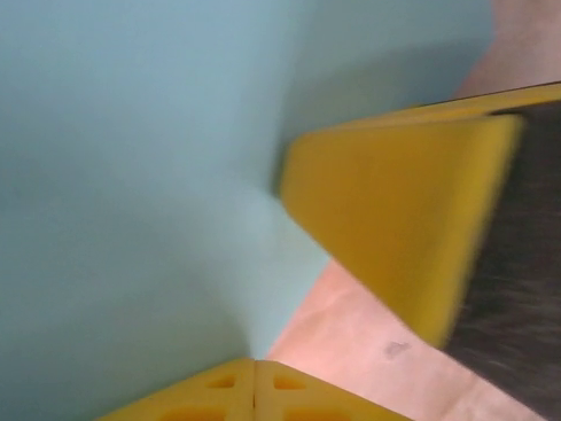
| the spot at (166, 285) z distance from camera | 7.9 centimeters |
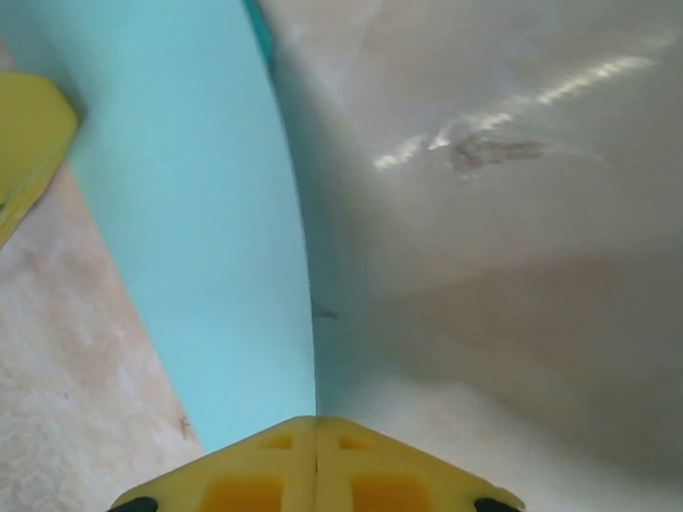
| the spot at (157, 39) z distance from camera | 11.2 centimeters |
